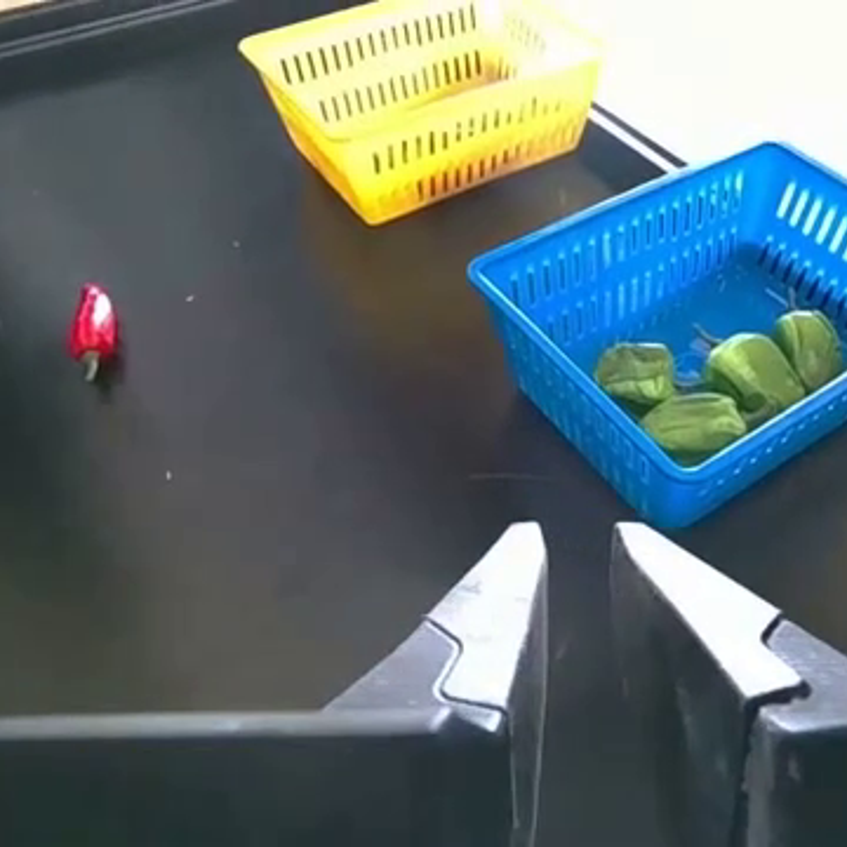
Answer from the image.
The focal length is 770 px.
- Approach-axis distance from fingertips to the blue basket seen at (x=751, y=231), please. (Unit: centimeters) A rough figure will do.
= 24
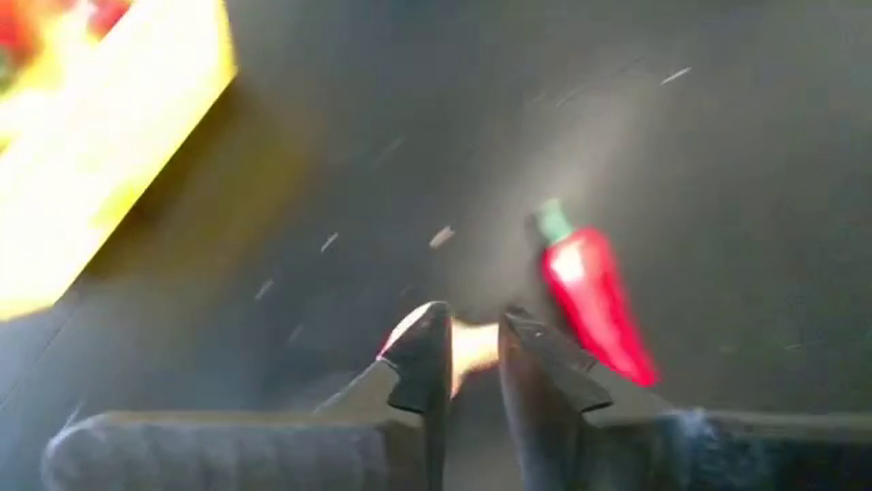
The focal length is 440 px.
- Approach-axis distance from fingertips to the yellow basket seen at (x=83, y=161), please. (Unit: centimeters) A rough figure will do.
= 1
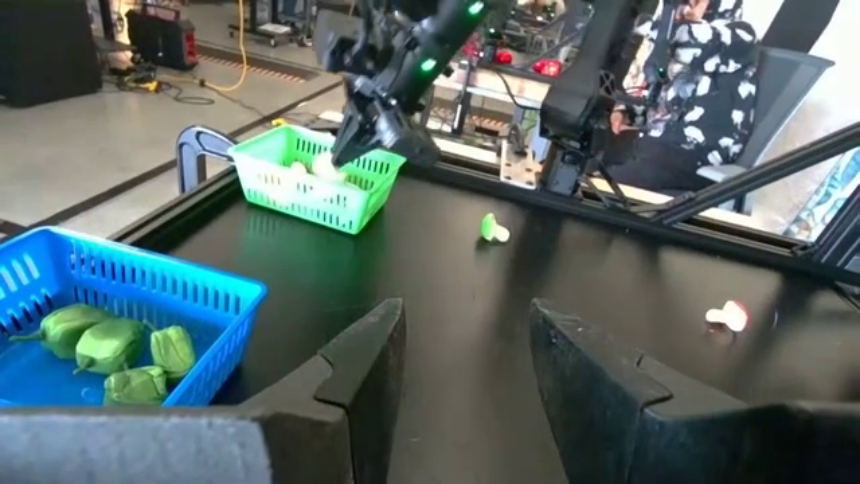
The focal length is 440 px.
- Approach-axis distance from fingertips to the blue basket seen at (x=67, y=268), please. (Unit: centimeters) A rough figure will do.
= 16
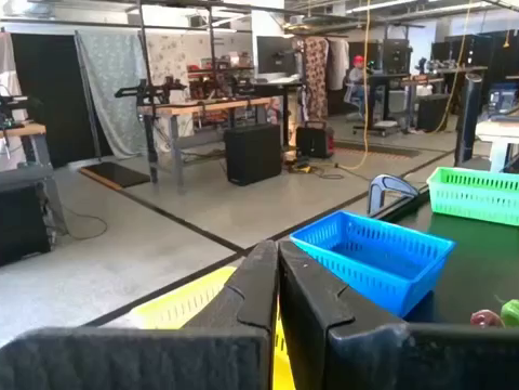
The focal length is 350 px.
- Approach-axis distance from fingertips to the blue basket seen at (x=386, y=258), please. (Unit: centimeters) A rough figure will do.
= 30
